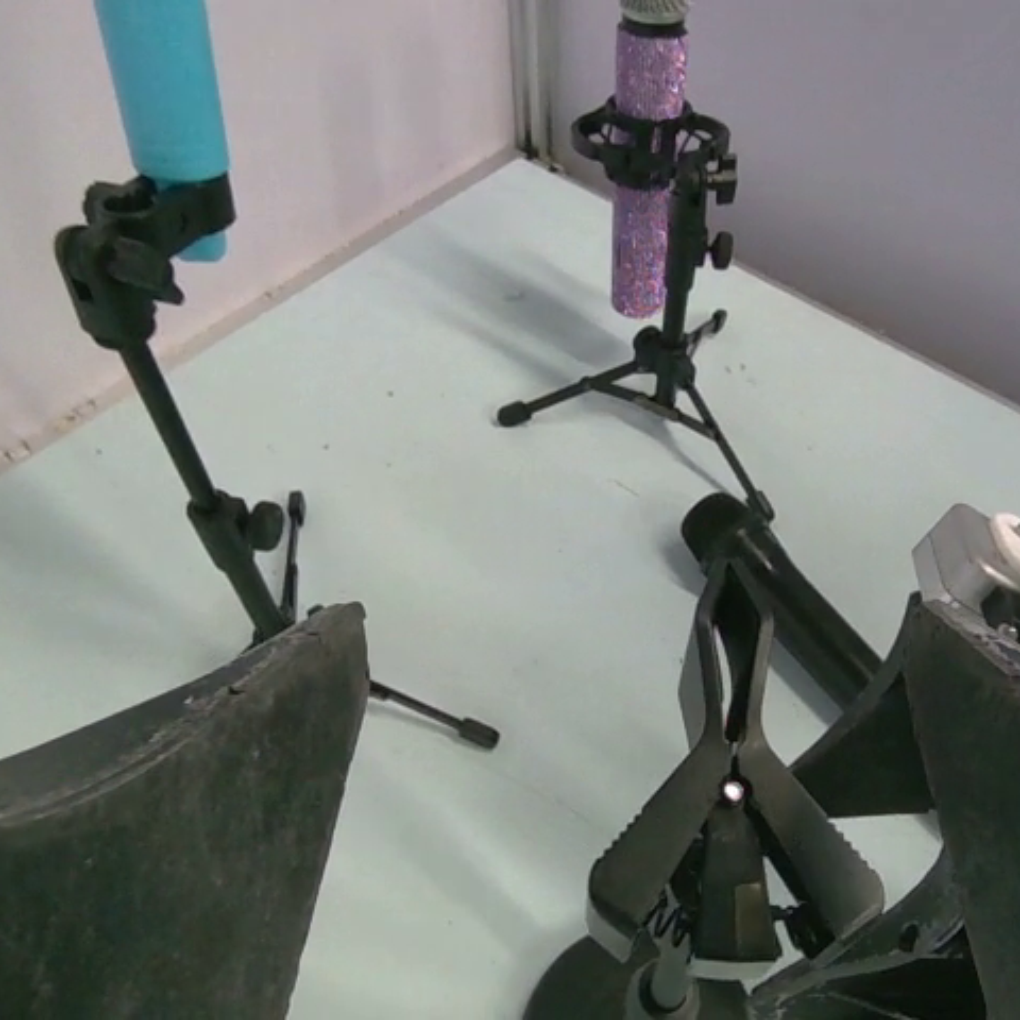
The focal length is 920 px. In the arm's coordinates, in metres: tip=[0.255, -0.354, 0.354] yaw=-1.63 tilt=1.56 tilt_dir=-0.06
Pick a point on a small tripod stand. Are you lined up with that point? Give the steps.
Small tripod stand: pixel (117, 249)
Going straight down, the gripper lands: below the picture
Offset right in the picture ≈ -0.161 m
Offset up in the picture ≈ 0.164 m
Picture right, in the arm's axes = (cos(yaw), sin(yaw)) = (cos(-1.63), sin(-1.63)) = (-0.059, -0.998)
Picture up, in the arm's axes = (-sin(yaw), cos(yaw)) = (0.998, -0.059)
Move = offset right × picture right + offset up × picture up = -0.161 × (-0.059, -0.998) + 0.164 × (0.998, -0.059) = (0.173, 0.151) m
Goal = tip + move = (0.255, -0.354) + (0.173, 0.151) = (0.428, -0.203) m
Distance to move = √(0.173² + 0.151²) = 0.230 m
Lined up (within 0.02 m)? 0.230 ≥ 0.02, so no
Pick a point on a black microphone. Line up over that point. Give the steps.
Black microphone: pixel (723, 525)
Going straight down, the gripper lands: below the picture
Offset right in the picture ≈ 0.065 m
Offset up in the picture ≈ 0.256 m
Picture right, in the arm's axes = (cos(yaw), sin(yaw)) = (cos(-1.63), sin(-1.63)) = (-0.059, -0.998)
Picture up, in the arm's axes = (-sin(yaw), cos(yaw)) = (0.998, -0.059)
Move = offset right × picture right + offset up × picture up = 0.065 × (-0.059, -0.998) + 0.256 × (0.998, -0.059) = (0.252, -0.080) m
Goal = tip + move = (0.255, -0.354) + (0.252, -0.080) = (0.507, -0.434) m
Distance to move = √(0.252² + (-0.080)²) = 0.264 m
Already lined up (within 0.02 m)? 0.264 ≥ 0.02, so no
